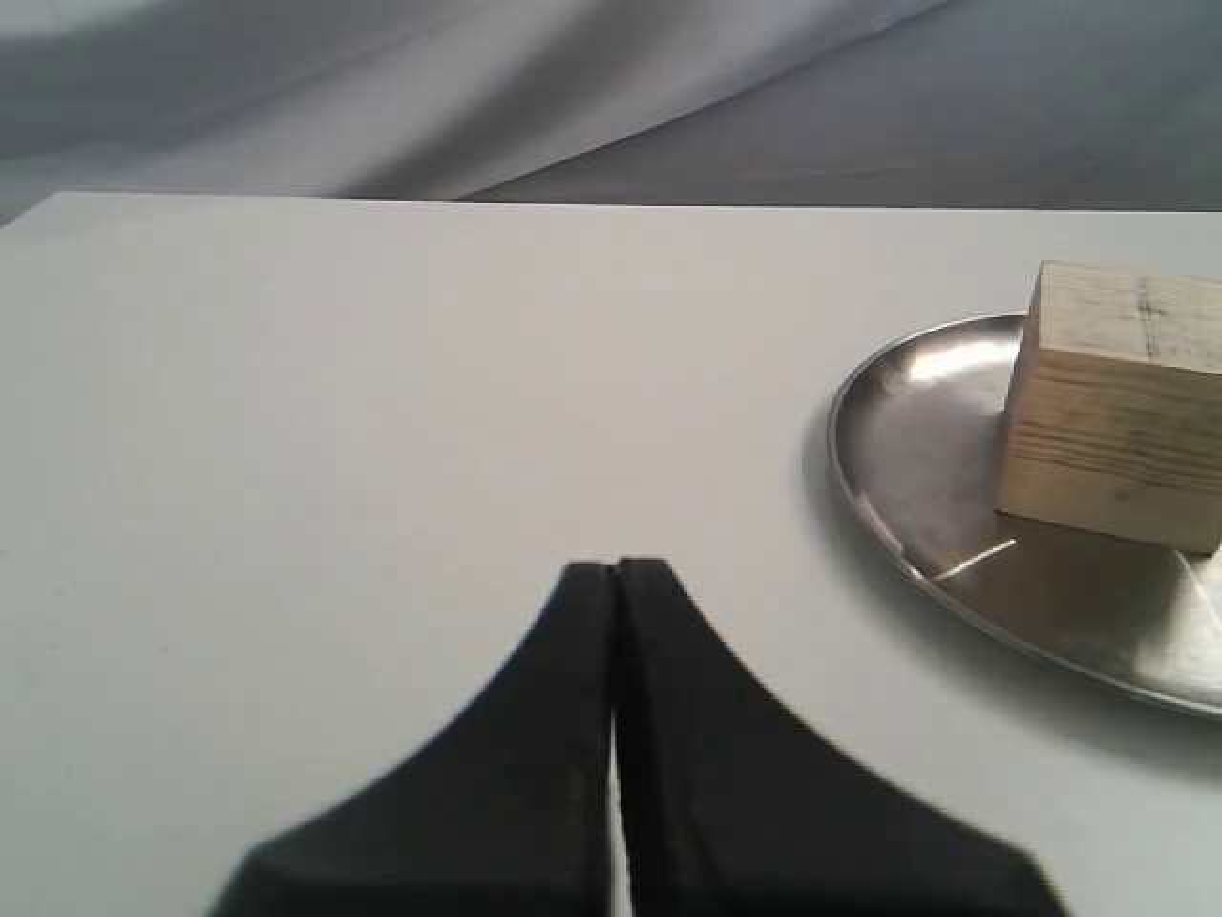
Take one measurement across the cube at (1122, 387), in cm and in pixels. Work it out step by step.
Actual size ≈ 10.8 cm
Endpoints: (1106, 533), (1136, 273)
Size in the image = √((1136 - 1106)² + (533 - 273)²) = 262 px
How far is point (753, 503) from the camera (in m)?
0.405
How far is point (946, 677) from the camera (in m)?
0.328
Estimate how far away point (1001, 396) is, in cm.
45.6
